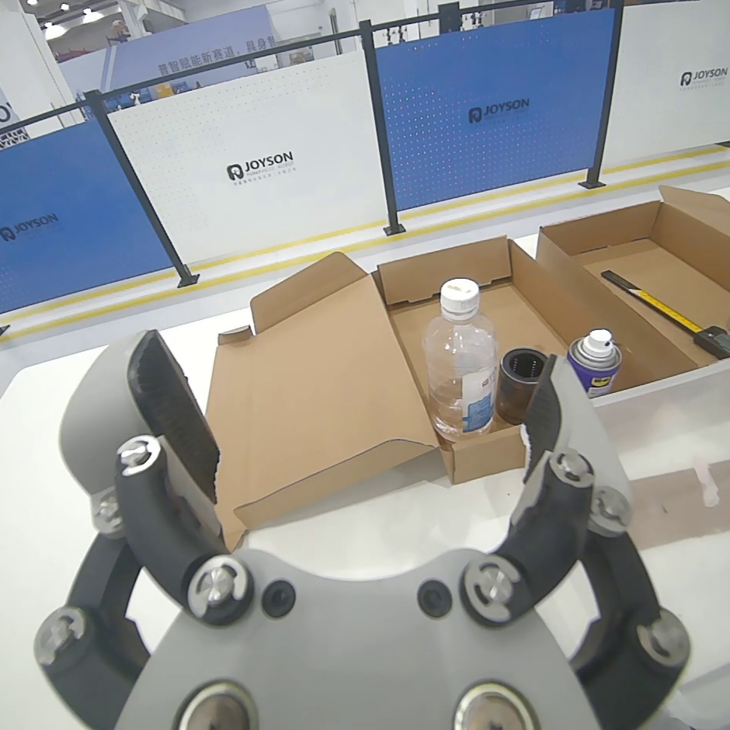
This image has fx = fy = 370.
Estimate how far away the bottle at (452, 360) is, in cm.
31.7
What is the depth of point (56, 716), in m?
0.265
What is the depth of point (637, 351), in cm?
41.7
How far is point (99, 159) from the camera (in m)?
2.038
